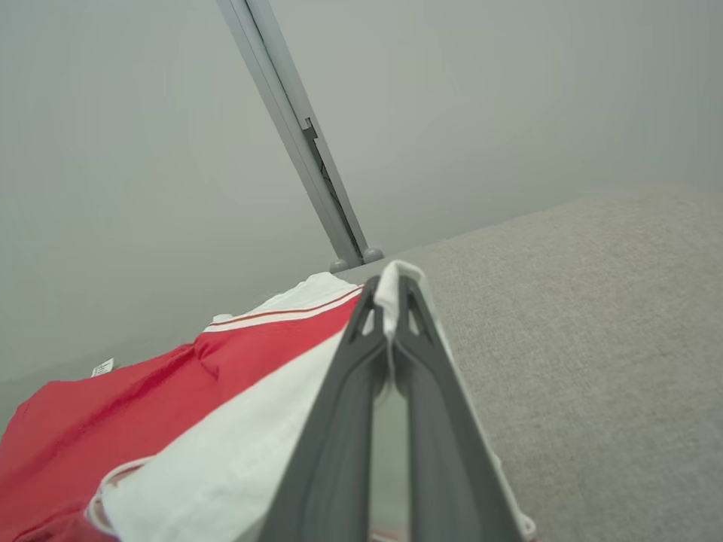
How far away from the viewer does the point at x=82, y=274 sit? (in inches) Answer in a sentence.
The point at x=82, y=274 lies at roughly 31 in from the camera.
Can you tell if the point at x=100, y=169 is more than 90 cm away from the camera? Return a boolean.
false
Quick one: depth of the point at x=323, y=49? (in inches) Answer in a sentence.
The distance from the camera to the point at x=323, y=49 is 22 in.
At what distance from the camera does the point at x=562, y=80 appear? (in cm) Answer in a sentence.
The distance between the lens and the point at x=562, y=80 is 55 cm.
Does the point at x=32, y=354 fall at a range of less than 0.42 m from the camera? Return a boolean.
false
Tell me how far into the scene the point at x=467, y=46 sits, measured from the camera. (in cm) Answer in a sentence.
The point at x=467, y=46 sits 54 cm from the camera.
